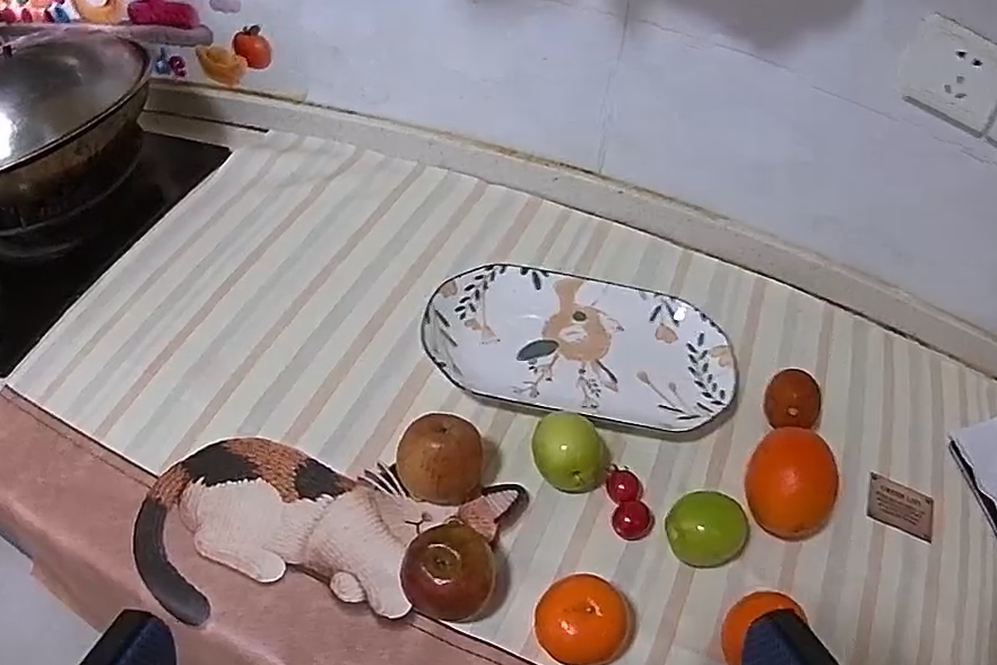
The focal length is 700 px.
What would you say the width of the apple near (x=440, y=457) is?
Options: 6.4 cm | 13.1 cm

6.4 cm

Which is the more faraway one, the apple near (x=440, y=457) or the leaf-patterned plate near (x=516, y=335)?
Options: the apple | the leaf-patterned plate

the leaf-patterned plate

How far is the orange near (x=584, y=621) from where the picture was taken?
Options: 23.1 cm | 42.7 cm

42.7 cm

